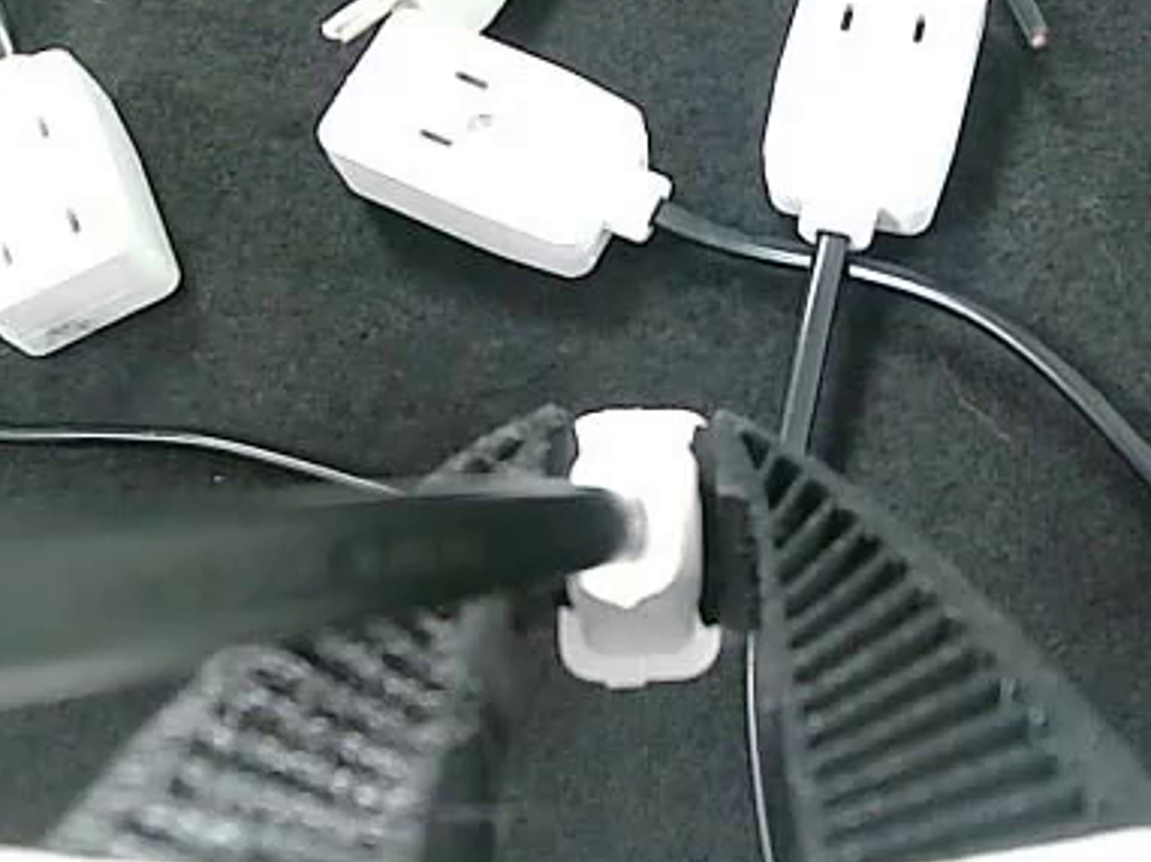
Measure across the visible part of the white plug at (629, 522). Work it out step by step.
True span ≈ 2.6 cm
Endpoints: (621, 412), (643, 686)
Apparent span = √((643 - 621)² + (686 - 412)²) = 275 px
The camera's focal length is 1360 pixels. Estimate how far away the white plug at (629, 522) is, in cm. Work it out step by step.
Distance from the camera = focal length · true span / apparent span = 1360 · 2.6 / 275 = 12.9 cm
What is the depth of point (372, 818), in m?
0.082
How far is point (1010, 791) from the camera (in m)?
0.086
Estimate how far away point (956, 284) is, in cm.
21.9
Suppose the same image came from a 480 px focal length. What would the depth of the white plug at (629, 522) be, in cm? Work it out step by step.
Distance from the camera = focal length · true span / apparent span = 480 · 2.6 / 275 = 4.5 cm
